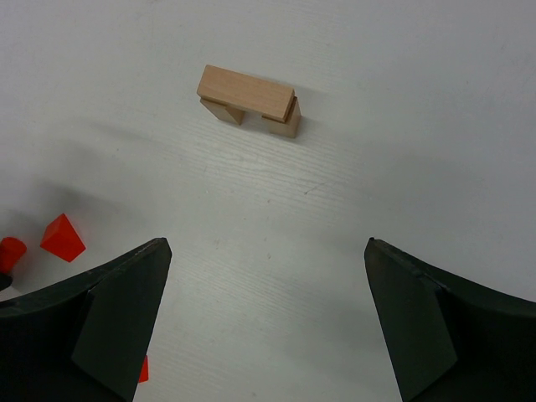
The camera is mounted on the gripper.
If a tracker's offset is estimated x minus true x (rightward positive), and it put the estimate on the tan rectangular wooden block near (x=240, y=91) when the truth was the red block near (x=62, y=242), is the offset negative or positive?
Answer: positive
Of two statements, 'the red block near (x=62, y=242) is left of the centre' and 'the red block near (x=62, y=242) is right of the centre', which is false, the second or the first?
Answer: the second
